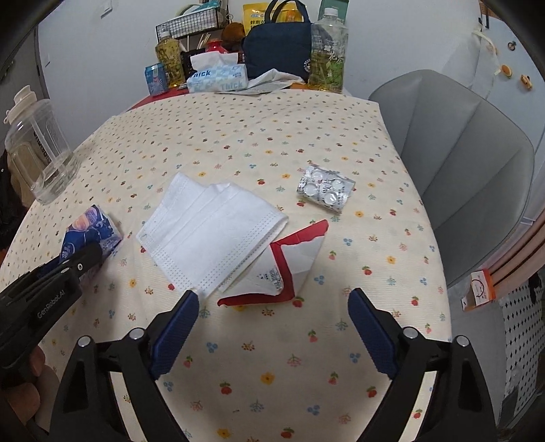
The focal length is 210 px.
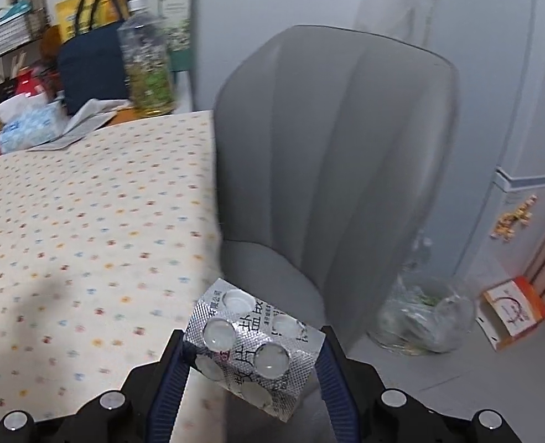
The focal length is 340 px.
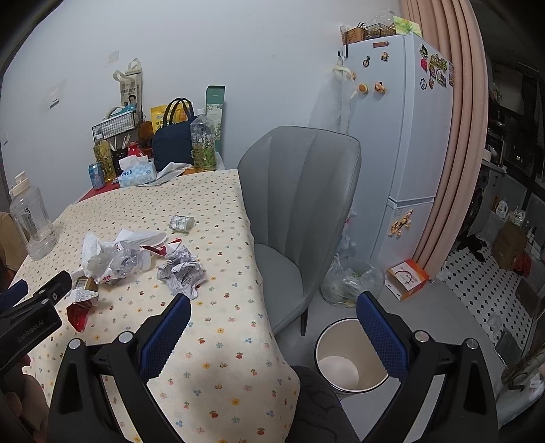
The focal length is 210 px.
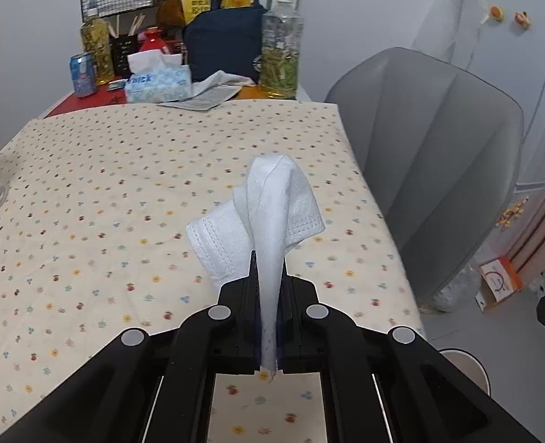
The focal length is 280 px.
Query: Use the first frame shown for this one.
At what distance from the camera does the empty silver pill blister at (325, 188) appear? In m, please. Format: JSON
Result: {"result_m": 0.162}
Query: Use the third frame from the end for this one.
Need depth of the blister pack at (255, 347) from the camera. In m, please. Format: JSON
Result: {"result_m": 0.104}
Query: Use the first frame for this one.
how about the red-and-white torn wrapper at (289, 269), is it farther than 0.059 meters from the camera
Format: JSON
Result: {"result": true}
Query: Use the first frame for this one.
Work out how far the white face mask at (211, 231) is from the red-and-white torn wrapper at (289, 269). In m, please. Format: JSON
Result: {"result_m": 0.065}
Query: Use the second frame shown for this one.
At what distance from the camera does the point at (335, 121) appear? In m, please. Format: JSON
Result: {"result_m": 0.559}
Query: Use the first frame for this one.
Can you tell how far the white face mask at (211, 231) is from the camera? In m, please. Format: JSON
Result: {"result_m": 0.154}
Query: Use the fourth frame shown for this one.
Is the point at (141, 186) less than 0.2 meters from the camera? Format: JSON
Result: {"result": false}
